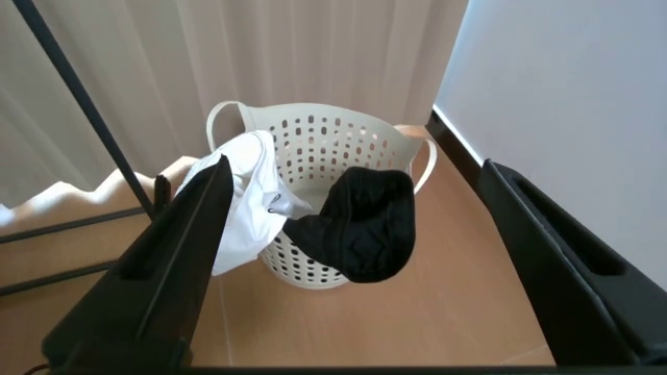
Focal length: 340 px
How far is the spot at 383,86 away from the spot at 352,185? Report lengths in millimetres. ~603 mm.
From the camera, how far is the spot at 499,289? Report lengths in millimetres. ~922 mm.
Camera-to-spot at 47,261 range? Report lengths in millimetres. ~892 mm.
What's the camera's distance to the spot at 383,86? Report lengths in millimetres. ~1124 mm.
From this vantage point, how far off is the spot at 352,185? Report lengths in millimetres. ~640 mm.
